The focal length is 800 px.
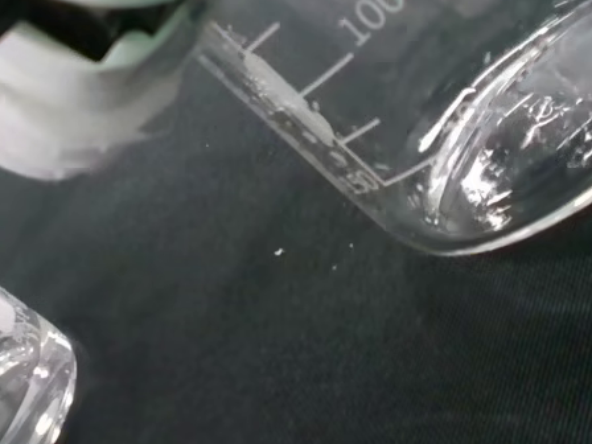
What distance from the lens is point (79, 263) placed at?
0.804ft

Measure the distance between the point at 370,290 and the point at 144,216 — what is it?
0.350 ft

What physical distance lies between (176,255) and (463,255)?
0.09 metres

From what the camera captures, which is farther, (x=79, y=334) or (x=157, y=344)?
(x=79, y=334)

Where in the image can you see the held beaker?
[471, 87]

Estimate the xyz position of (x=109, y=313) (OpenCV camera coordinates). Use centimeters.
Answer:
(-4.9, 2.4, 21.0)

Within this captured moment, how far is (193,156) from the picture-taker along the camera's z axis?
0.802ft

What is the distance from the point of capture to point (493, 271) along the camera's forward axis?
0.13 meters

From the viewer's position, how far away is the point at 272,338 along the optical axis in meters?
0.16

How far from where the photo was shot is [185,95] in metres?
0.29

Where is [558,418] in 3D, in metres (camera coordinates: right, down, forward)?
(0.034, 0.026, 0.108)

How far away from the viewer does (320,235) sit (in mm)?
172

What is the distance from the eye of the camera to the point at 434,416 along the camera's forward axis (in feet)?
0.40

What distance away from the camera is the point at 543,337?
118 millimetres

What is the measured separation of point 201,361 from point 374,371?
47 mm

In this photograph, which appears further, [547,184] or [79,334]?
[79,334]

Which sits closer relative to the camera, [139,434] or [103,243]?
[139,434]

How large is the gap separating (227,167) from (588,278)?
0.12 meters
